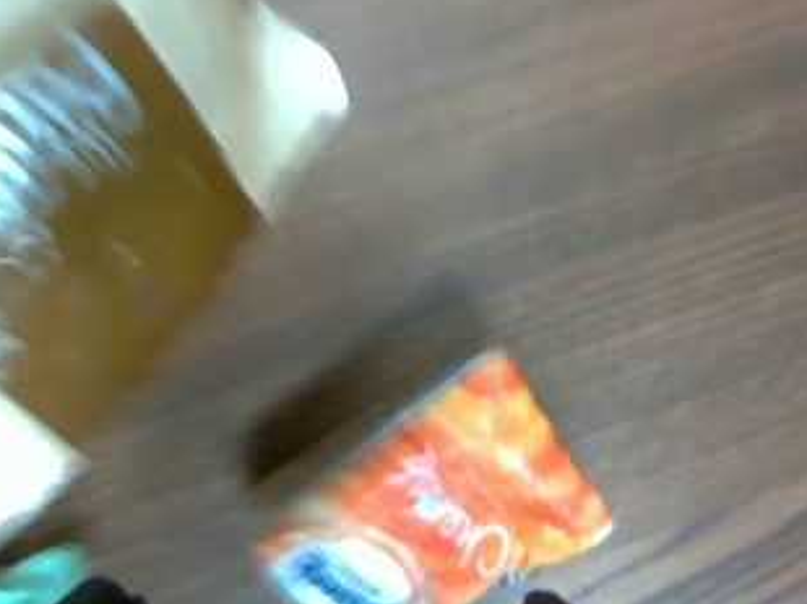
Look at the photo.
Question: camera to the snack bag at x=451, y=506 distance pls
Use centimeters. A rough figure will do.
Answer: 19 centimeters

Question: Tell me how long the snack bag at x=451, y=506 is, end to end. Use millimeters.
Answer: 72 millimeters

